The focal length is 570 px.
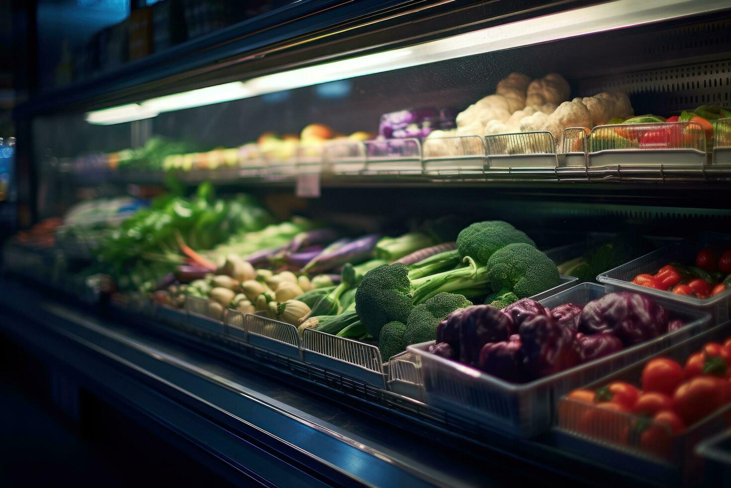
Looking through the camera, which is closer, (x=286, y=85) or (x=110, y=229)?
(x=286, y=85)

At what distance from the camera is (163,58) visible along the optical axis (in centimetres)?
236

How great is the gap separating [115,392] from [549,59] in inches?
78.3

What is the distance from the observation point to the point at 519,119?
1699 millimetres

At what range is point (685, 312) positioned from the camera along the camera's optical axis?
4.30 ft

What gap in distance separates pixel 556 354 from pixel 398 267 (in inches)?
26.3

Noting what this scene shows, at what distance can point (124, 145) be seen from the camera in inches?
163

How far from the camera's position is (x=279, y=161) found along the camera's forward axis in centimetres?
272

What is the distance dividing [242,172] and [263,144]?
190 mm

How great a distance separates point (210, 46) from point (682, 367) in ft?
6.02

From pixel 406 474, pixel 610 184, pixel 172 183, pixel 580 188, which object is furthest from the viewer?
pixel 172 183

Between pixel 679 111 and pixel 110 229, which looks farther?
pixel 110 229

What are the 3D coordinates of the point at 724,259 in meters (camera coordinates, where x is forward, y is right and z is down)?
(1.51, 0.96, 0.04)

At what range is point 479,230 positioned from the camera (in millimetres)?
1845

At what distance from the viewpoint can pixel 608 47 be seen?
1.72 meters

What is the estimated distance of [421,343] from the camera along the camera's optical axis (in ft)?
4.54

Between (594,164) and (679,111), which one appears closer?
(594,164)

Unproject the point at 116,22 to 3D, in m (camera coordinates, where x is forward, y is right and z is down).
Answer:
(3.42, -1.50, -1.33)

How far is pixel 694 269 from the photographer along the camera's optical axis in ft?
5.13

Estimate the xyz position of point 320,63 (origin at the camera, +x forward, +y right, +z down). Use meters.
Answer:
(2.08, -0.16, -0.66)

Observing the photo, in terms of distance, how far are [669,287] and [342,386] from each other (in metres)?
0.92

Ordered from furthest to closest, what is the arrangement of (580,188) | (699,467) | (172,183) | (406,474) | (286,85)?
1. (172,183)
2. (286,85)
3. (580,188)
4. (406,474)
5. (699,467)

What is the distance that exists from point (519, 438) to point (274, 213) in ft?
8.68
